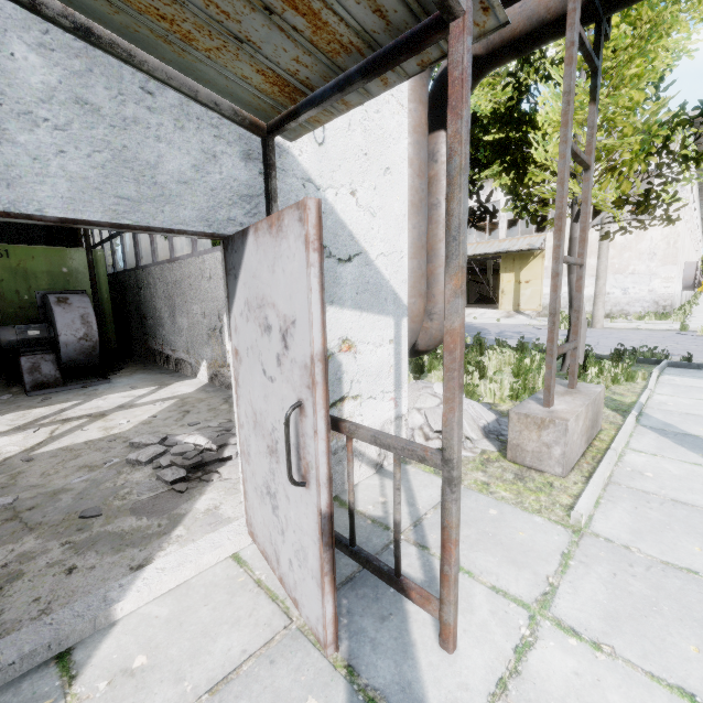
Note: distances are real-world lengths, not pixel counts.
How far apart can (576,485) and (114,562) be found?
12.9 ft

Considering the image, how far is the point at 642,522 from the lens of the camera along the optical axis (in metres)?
2.84

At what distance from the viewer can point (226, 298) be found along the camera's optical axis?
2584 mm

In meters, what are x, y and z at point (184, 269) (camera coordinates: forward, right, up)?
(7.58, -3.59, 1.77)

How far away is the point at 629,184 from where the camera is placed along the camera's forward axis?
6.31m

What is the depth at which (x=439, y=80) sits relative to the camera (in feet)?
16.2

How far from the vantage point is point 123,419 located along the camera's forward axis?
535cm

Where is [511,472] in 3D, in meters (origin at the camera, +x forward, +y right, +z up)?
(3.69, 1.68, -1.26)

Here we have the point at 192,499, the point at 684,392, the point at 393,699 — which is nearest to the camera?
the point at 393,699

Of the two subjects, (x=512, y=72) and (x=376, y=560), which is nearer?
(x=376, y=560)

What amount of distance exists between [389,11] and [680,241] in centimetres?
2523

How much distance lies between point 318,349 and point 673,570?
112 inches

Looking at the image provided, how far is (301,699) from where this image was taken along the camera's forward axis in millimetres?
1670

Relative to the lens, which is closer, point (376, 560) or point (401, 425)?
point (376, 560)

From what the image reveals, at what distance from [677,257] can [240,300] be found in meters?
24.7

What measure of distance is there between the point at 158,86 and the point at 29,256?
8.11 m

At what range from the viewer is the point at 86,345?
7261mm

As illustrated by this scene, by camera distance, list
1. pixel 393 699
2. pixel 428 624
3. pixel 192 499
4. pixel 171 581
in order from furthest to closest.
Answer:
1. pixel 192 499
2. pixel 171 581
3. pixel 428 624
4. pixel 393 699

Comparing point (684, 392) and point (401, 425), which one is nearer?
point (401, 425)

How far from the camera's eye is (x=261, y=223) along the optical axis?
5.92 ft

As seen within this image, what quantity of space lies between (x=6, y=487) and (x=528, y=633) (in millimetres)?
4632

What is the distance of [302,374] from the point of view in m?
1.62

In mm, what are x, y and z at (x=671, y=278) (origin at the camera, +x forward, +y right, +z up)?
(18859, 17119, 3928)
